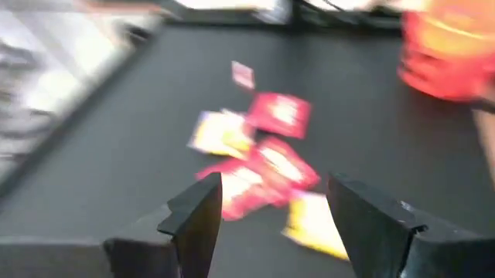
The packets near <263, 165> is located 9.8 inches from the end effector's fingertips.
